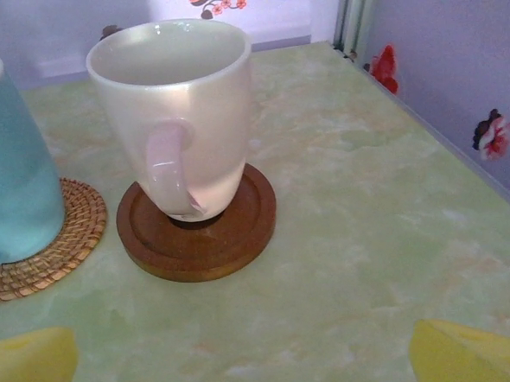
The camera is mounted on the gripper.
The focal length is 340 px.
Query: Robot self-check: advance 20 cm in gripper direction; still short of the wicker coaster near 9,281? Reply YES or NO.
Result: NO.
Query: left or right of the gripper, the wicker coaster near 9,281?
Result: Left.
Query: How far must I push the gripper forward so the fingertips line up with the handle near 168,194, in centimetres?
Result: Roughly 6.2 cm.
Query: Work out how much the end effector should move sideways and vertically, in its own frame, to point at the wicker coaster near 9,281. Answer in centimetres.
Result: 14.0 cm left; 5.4 cm down.
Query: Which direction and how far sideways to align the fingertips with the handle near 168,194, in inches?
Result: 1.2 in left.
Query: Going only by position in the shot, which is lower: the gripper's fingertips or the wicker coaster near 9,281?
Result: The gripper's fingertips.
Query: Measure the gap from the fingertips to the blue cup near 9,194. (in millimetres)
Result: Roughly 150 mm.
